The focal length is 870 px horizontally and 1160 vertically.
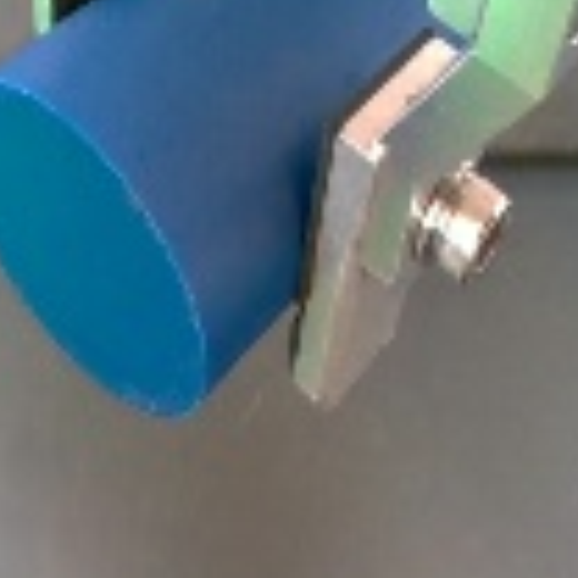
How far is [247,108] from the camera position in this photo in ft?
0.41

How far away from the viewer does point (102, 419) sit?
30.6 centimetres

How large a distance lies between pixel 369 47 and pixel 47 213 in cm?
5.2

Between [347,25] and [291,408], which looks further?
[291,408]

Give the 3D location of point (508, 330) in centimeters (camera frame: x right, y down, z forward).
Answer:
(8.4, 1.3, 35.5)

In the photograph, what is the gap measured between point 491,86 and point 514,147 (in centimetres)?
29.0

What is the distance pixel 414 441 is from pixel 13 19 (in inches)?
7.86

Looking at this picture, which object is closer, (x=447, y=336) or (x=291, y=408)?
(x=291, y=408)

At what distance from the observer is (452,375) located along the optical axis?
0.34 meters

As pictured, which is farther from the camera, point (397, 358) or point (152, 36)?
point (397, 358)

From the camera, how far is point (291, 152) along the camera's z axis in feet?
0.42

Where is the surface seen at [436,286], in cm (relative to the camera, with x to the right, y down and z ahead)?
(5.7, 0.0, 36.1)

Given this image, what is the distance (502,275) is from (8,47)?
211 mm

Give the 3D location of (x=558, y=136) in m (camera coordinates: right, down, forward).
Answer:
(0.112, -0.047, 0.395)

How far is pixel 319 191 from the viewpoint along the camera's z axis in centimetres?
11.9

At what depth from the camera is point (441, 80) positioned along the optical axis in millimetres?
113

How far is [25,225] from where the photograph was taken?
0.13m

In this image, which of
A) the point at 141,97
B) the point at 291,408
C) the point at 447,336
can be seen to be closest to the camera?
the point at 141,97

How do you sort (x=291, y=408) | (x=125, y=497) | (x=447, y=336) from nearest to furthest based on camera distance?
1. (x=125, y=497)
2. (x=291, y=408)
3. (x=447, y=336)

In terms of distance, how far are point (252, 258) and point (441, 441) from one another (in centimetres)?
21.7

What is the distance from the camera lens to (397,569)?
0.30 meters

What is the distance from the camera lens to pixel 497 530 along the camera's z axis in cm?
31.0

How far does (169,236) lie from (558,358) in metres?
0.27
